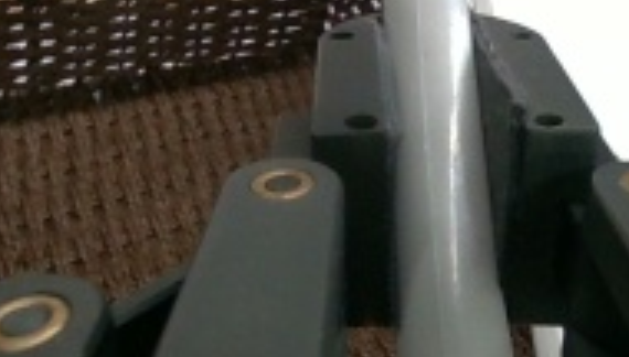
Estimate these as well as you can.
Query: What is the distance between the camera and the point at (134, 127) in centimeters? Round it. Say it as you would aloud.
Result: forty centimetres
Query: Not the pixel distance, the real one: how far is the point at (465, 31) from the point at (531, 190) in centimeters? Round it. Say it as you would aloud.
Result: four centimetres
Query: Depth check: is the point at (465, 31) in front of the point at (531, 190) from the camera's point of view?
Result: nope
Query: Estimate the camera's range to the point at (405, 209). I need it in centimeters. Round it. Say it as you would aloud.
Result: nine centimetres
Query: Taking 21 centimetres as the threshold, is the point at (97, 104) beyond it from the camera?
Result: yep
